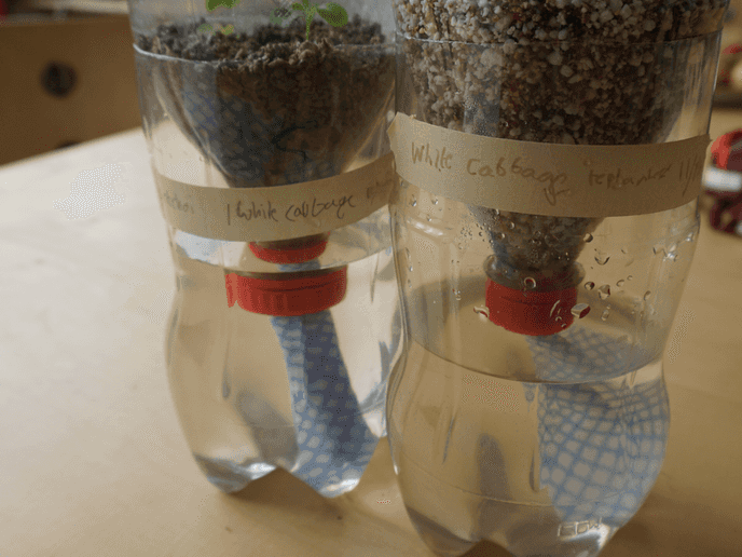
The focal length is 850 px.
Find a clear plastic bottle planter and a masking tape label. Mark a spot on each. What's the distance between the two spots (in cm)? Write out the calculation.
Clear plastic bottle planter: pixel (274, 193), depth ≈ 30.2 cm
Masking tape label: pixel (547, 172), depth ≈ 25.5 cm
Gap in the image plane ≈ 8.8 cm
Depth gap = 30.2 - 25.5 = 4.7 cm
Straight-line distance = sqrt(gap in the image plane^2 + depth gap^2) = sqrt(8.8^2 + 4.7^2) = 10.0 cm
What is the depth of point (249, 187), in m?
0.30
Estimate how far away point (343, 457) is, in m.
0.35
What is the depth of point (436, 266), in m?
0.30
